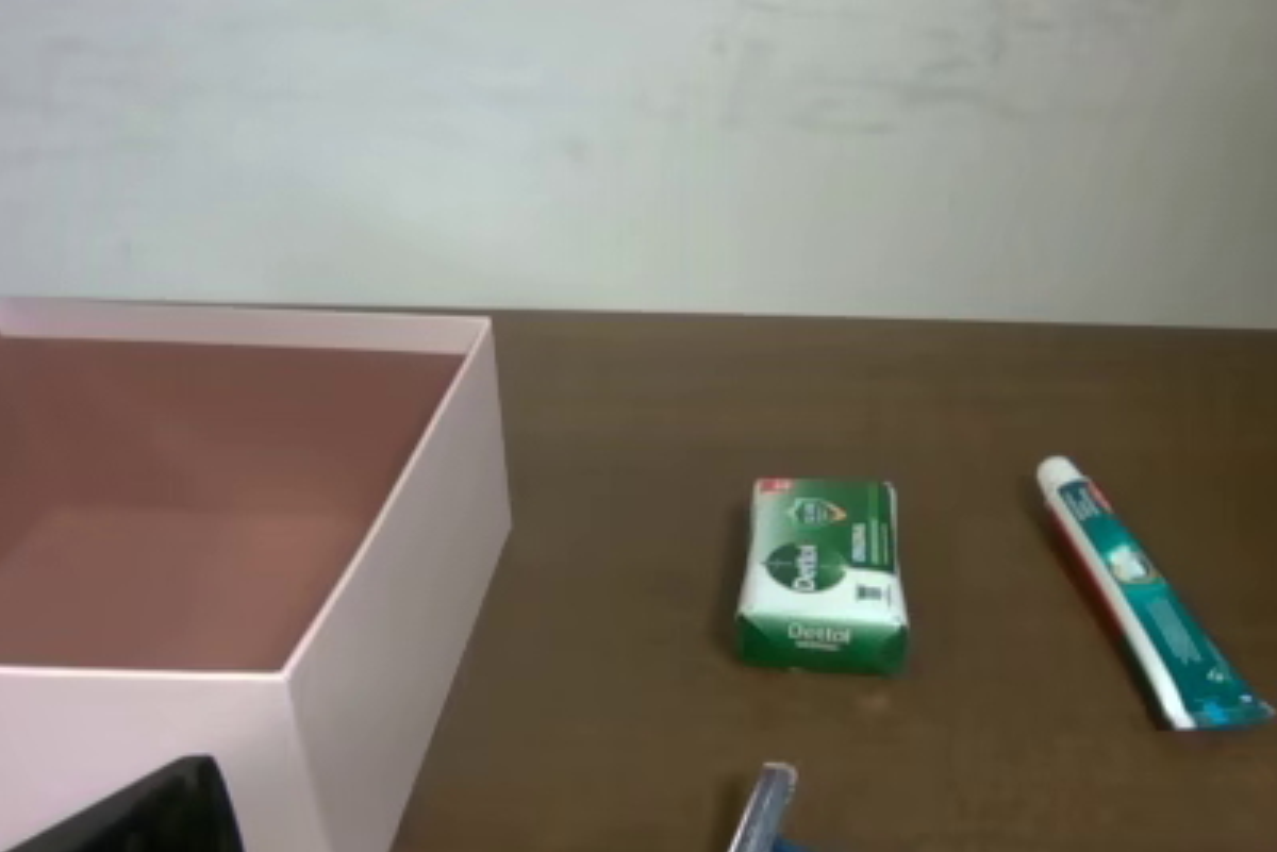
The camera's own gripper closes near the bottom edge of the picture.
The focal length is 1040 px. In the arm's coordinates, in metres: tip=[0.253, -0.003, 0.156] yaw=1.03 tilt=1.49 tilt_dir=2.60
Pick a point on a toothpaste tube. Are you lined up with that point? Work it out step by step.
Toothpaste tube: at (1195, 681)
Where the gripper would land if lowered vertically: below the image
Error right in the image ≈ 0.154 m
Error up in the image ≈ 0.192 m
Image right, in the arm's axes = (cos(yaw), sin(yaw)) = (cos(1.03), sin(1.03)) = (0.515, 0.857)
Image up, in the arm's axes = (-sin(yaw), cos(yaw)) = (-0.857, 0.515)
Move = error right * image right + error up * image up = 0.154 * (0.515, 0.857) + 0.192 * (-0.857, 0.515) = (-0.085, 0.231) m
New position = tip + move = (0.253, -0.003) + (-0.085, 0.231) = (0.168, 0.228) m
Distance to move = sqrt((-0.085)^2 + 0.231^2) = 0.246 m
Lined up (within 0.02 m)? 0.246 >= 0.02, so no
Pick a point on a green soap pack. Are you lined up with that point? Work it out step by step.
Green soap pack: at (825, 601)
Where the gripper would land if lowered vertically: below the image
Error right in the image ≈ 0.032 m
Error up in the image ≈ 0.209 m
Image right, in the arm's axes = (cos(yaw), sin(yaw)) = (cos(1.03), sin(1.03)) = (0.515, 0.857)
Image up, in the arm's axes = (-sin(yaw), cos(yaw)) = (-0.857, 0.515)
Move = error right * image right + error up * image up = 0.032 * (0.515, 0.857) + 0.209 * (-0.857, 0.515) = (-0.163, 0.135) m
New position = tip + move = (0.253, -0.003) + (-0.163, 0.135) = (0.090, 0.132) m
Distance to move = sqrt((-0.163)^2 + 0.135^2) = 0.212 m
Lined up (within 0.02 m)? 0.212 >= 0.02, so no
